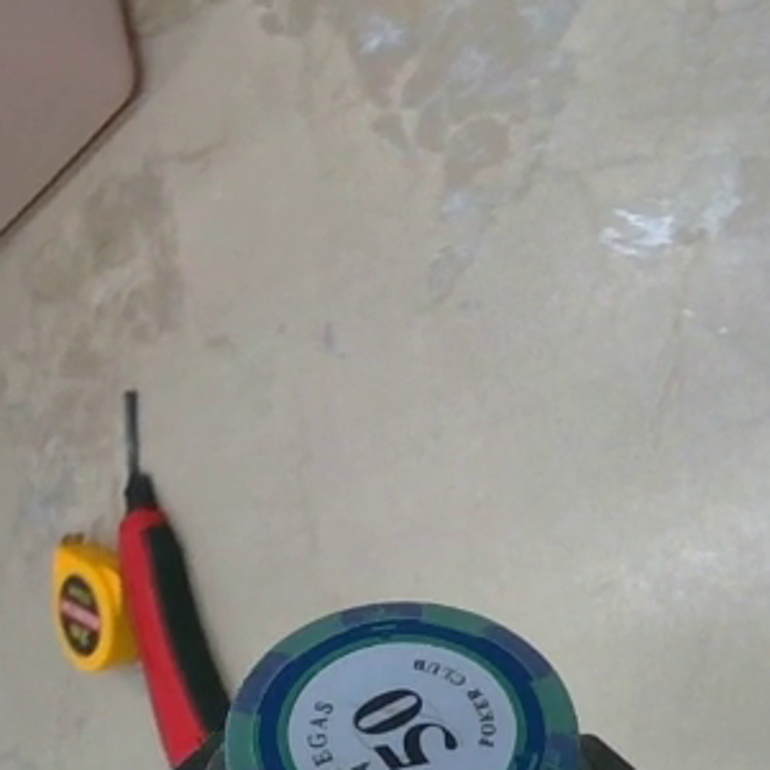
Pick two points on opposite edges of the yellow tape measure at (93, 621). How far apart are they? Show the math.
Real span ≈ 6.7 cm
Opposite edges: (75, 534), (103, 670)
Span in pixels = sqrt((103 - 75)^2 + (670 - 534)^2) = 139 px
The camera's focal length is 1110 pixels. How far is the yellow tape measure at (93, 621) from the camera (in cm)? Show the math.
Distance = focal length * real span / span in pixels = 1110 * 6.7 / 139 = 53.5 cm
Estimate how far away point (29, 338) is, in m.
0.586
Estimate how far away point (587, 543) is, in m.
0.346
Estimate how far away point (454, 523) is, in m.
0.384
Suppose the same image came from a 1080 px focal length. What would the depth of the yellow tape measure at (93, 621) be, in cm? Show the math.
Distance = focal length * real span / span in pixels = 1080 * 6.7 / 139 = 52.1 cm
